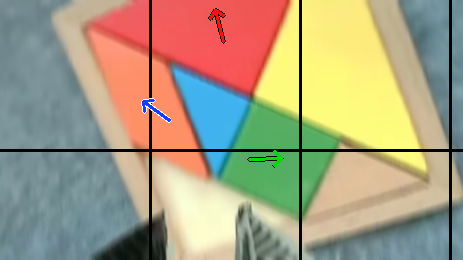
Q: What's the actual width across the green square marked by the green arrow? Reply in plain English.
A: The green square marked by the green arrow is roughly 1.4 inches across.
